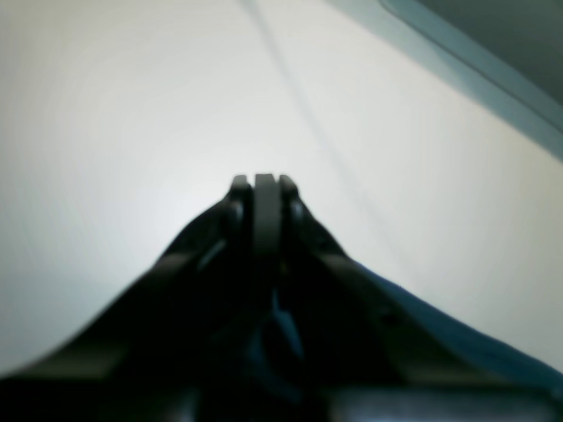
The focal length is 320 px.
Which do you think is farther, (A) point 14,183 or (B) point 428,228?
(B) point 428,228

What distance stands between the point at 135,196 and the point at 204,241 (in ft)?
0.616

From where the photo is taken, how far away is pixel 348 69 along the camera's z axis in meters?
0.391

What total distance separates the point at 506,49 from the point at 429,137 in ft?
0.850

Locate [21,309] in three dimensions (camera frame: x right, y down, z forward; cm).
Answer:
(-16.7, 6.4, 19.1)

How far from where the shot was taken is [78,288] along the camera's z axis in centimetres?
20.7

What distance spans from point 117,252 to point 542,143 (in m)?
0.587

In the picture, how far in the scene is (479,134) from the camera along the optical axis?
443mm

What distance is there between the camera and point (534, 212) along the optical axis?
1.400 feet

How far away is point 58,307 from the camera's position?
0.199 m

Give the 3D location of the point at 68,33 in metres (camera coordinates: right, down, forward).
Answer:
(-0.193, -0.161, 0.274)

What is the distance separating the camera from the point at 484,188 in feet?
1.334

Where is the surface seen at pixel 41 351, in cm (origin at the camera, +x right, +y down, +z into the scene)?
(-15.1, 8.9, 18.7)

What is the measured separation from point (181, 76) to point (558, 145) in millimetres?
559

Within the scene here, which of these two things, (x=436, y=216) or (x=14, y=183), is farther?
(x=436, y=216)

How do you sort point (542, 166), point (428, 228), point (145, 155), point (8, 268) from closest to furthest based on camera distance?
point (8, 268), point (145, 155), point (428, 228), point (542, 166)

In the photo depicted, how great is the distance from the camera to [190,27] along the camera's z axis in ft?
1.077

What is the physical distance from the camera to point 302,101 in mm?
346

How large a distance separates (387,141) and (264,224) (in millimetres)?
307

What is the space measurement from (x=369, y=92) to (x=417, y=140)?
0.080m

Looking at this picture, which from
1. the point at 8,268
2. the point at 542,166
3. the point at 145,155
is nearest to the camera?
the point at 8,268

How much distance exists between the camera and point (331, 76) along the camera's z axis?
37.6 centimetres

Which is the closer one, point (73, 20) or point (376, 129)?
point (73, 20)
